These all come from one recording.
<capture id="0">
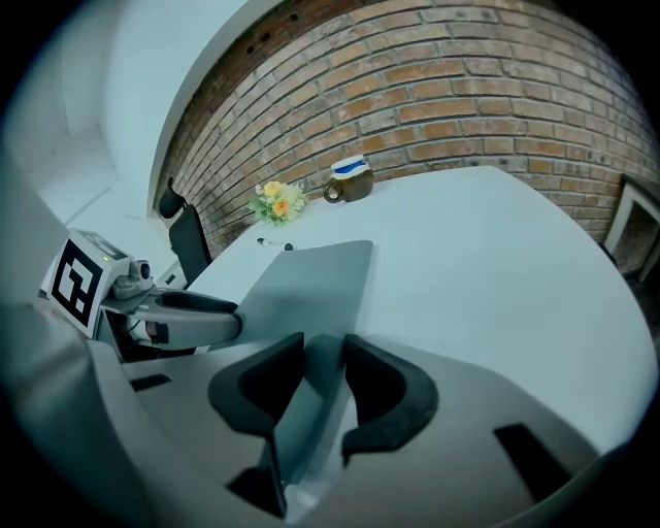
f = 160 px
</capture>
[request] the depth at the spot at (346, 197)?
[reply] 33.7 centimetres
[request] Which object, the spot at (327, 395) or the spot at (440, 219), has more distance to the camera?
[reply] the spot at (440, 219)
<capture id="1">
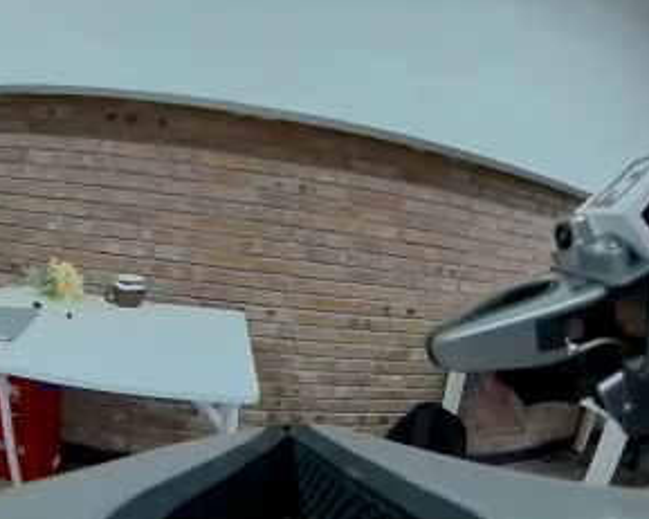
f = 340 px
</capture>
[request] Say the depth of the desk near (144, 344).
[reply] 62.5 centimetres
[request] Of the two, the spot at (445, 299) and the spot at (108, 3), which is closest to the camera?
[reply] the spot at (108, 3)
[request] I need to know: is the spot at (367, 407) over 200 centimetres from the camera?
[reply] no
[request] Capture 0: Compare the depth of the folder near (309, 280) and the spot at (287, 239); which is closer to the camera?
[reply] the folder near (309, 280)
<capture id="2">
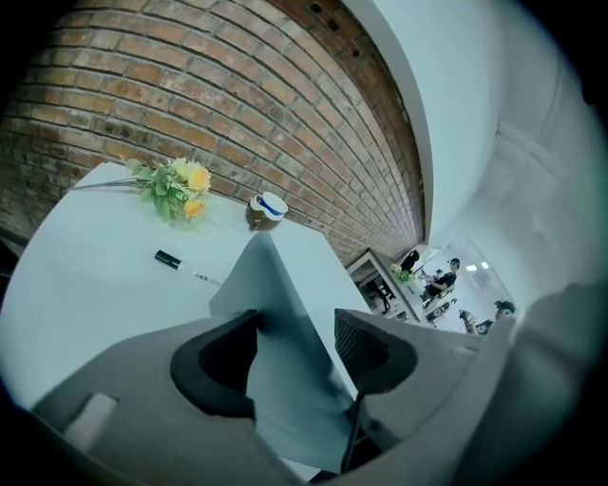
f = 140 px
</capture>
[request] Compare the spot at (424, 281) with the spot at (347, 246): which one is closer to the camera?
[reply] the spot at (347, 246)
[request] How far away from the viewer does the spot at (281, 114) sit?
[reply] 35.1 centimetres
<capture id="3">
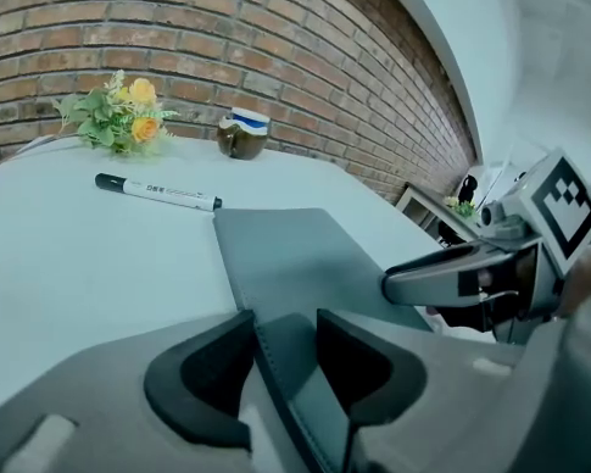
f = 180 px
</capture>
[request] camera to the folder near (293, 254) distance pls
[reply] 16.1 centimetres
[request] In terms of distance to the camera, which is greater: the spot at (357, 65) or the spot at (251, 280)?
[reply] the spot at (357, 65)
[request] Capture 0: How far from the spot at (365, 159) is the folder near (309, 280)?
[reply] 47.6 centimetres
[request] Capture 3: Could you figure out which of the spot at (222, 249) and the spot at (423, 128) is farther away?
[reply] the spot at (423, 128)
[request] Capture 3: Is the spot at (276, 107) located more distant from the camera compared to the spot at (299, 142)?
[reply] no
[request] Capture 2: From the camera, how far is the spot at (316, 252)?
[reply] 50.4 centimetres
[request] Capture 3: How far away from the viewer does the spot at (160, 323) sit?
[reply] 8.8 centimetres
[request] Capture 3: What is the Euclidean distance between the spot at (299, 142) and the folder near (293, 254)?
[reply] 55.7 centimetres
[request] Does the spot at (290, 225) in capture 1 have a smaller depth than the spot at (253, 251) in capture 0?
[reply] no
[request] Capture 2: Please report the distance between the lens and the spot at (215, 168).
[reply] 39.5 centimetres
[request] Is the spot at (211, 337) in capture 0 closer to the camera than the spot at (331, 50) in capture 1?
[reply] yes
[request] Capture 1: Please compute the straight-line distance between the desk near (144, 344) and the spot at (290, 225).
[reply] 70.5 centimetres
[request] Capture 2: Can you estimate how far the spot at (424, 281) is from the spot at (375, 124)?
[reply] 371.1 centimetres
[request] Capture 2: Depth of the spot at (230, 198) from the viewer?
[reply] 49.3 centimetres
